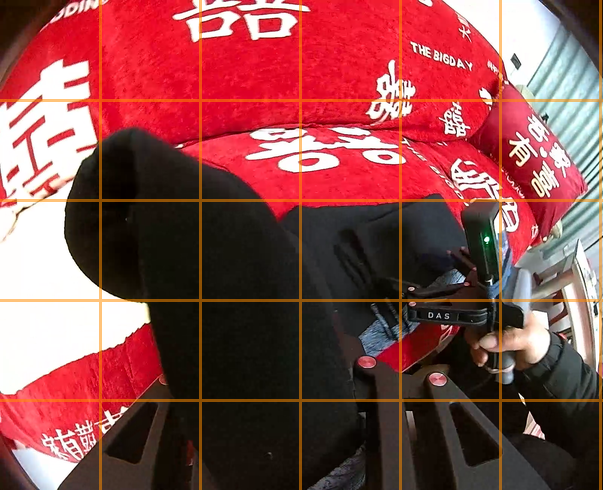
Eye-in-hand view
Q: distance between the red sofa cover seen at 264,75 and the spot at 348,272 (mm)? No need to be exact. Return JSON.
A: {"answer_mm": 395}
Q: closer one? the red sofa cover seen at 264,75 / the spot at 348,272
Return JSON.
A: {"answer": "spot at 348,272"}
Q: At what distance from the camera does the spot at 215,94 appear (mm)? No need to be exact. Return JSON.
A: {"answer_mm": 334}
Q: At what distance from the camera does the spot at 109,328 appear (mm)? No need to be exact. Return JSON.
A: {"answer_mm": 214}
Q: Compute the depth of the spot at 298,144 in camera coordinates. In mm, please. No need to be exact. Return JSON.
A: {"answer_mm": 451}
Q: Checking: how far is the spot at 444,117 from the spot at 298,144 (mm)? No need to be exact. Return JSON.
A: {"answer_mm": 552}
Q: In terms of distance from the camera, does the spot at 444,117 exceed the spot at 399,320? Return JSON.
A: {"answer": true}
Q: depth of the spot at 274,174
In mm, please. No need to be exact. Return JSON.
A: {"answer_mm": 383}
